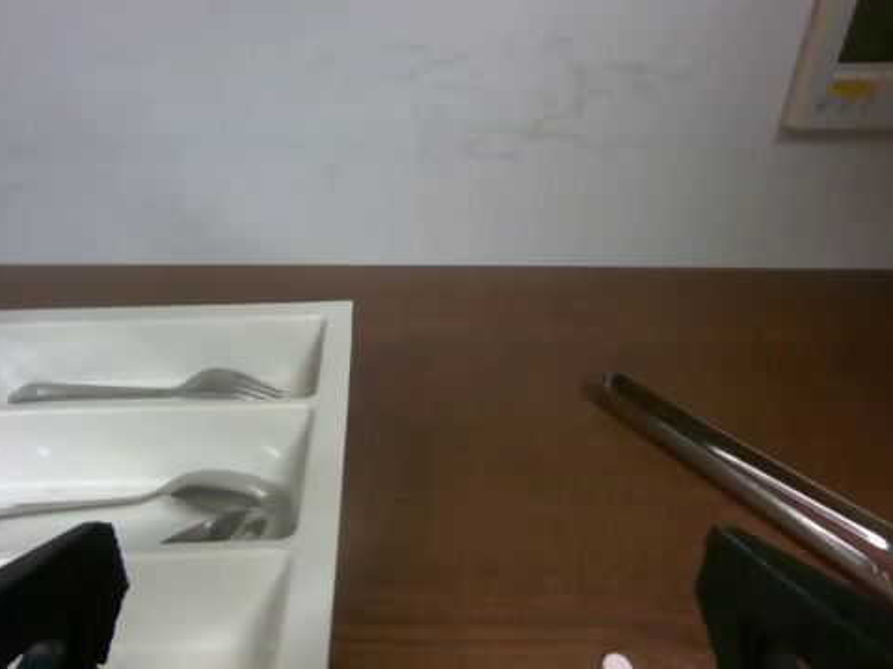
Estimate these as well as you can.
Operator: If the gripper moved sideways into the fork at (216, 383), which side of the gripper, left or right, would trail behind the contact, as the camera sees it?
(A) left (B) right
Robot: B
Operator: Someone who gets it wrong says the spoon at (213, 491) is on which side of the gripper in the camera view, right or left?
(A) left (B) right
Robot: B
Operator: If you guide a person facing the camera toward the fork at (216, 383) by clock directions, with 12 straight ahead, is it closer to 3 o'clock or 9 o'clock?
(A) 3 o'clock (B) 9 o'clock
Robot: A
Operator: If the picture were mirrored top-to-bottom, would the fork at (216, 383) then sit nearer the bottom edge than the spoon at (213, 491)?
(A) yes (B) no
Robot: A
